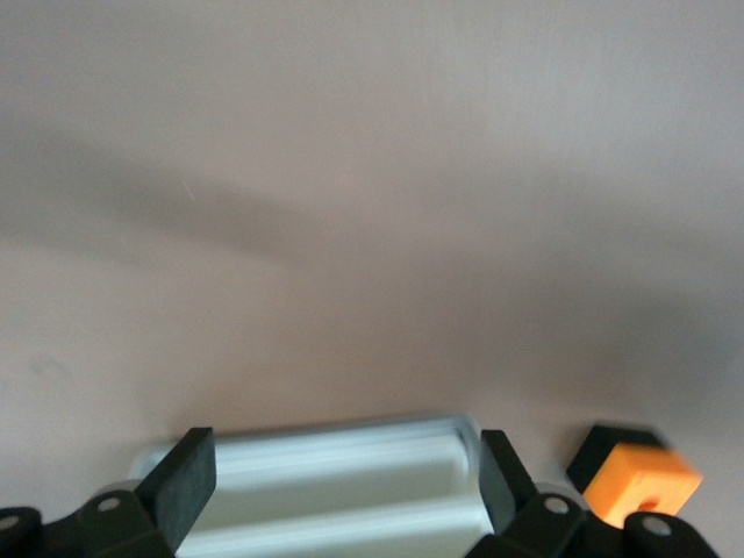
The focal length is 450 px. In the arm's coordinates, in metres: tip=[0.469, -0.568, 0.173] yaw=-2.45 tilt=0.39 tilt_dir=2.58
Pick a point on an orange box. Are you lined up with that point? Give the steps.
Orange box: pixel (639, 477)
Where the gripper would land: (327, 262)
Error right in the image ~ 0.255 m
Error up in the image ~ -0.201 m
Image right, in the arm's axes = (cos(yaw), sin(yaw)) = (cos(-2.45), sin(-2.45)) = (-0.770, -0.638)
Image up, in the arm's axes = (-sin(yaw), cos(yaw)) = (0.638, -0.770)
Move = error right * image right + error up * image up = 0.255 * (-0.770, -0.638) + (-0.201) * (0.638, -0.770) = (-0.325, -0.008) m
Target = tip + move = (0.469, -0.568) + (-0.325, -0.008) = (0.144, -0.576) m
Length of the move = sqrt((-0.325)**2 + (-0.008)**2) = 0.325 m
Lined up (within 0.02 m)? 0.325 >= 0.02, so no
